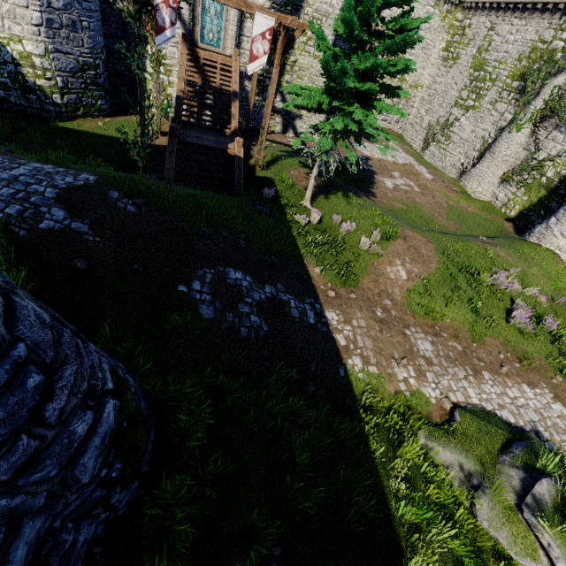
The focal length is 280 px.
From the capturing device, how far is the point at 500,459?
7.64m

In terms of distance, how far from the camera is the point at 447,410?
8.99 meters

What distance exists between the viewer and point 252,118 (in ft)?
75.3

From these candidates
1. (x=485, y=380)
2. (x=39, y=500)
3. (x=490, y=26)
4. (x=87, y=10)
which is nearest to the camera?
(x=39, y=500)

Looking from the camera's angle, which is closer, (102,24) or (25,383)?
(25,383)

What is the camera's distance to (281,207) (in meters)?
13.8

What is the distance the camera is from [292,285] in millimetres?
10125

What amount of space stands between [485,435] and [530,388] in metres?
4.40

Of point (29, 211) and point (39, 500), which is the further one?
point (29, 211)

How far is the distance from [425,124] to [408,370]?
114 feet

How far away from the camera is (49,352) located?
8.59ft

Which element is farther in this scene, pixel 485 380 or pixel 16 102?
pixel 16 102

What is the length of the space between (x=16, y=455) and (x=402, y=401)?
907 cm

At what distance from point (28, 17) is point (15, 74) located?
3.02 metres

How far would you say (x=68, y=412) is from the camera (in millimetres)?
2811

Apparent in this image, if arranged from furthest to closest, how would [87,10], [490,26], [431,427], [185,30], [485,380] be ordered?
[490,26]
[185,30]
[87,10]
[485,380]
[431,427]

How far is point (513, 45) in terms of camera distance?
24516mm

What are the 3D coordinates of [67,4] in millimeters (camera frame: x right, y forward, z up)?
(-11337, 14898, 14642)

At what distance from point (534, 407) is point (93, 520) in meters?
13.2

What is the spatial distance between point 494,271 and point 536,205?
12.6 m

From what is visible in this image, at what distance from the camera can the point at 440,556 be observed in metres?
5.66

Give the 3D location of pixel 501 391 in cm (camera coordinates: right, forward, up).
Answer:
(793, 1026, -393)

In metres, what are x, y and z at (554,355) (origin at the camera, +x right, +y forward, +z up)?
(11.88, 12.41, -3.16)
